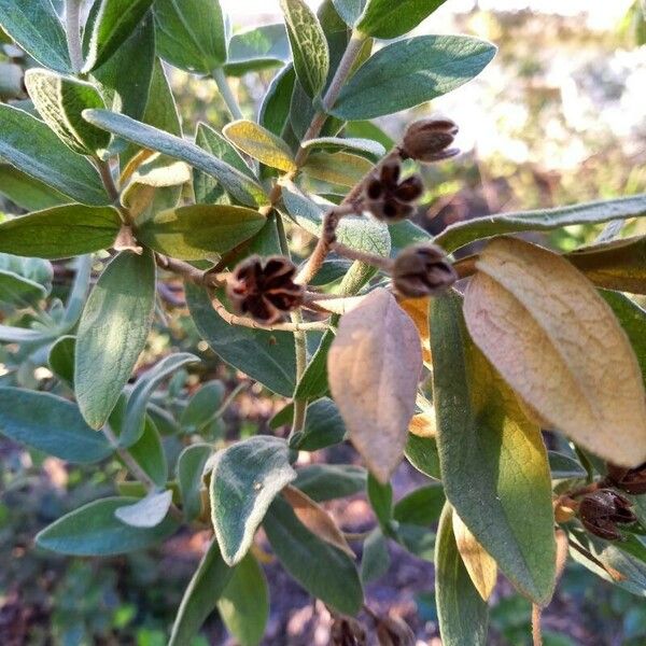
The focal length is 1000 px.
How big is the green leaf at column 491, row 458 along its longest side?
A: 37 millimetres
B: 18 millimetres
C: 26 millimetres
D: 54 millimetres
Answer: D
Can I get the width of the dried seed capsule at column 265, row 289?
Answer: 12 millimetres
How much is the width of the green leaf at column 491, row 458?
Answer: 17 millimetres
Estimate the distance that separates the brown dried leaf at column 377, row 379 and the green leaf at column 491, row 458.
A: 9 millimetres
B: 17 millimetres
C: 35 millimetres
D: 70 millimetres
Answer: C
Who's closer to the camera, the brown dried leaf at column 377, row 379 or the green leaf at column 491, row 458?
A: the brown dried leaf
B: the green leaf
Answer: A
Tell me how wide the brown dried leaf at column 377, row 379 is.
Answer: 13 millimetres
